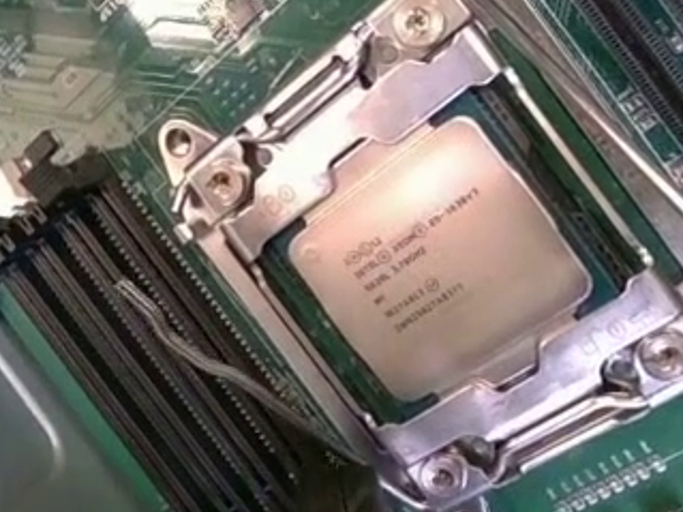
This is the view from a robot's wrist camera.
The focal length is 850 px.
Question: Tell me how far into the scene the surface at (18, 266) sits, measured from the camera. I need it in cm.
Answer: It's 17.9 centimeters away.

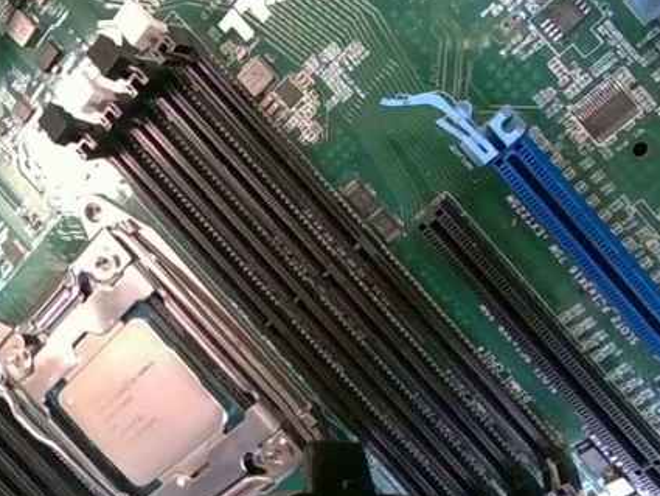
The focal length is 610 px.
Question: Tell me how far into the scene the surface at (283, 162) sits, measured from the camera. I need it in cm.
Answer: It's 14.7 centimeters away.

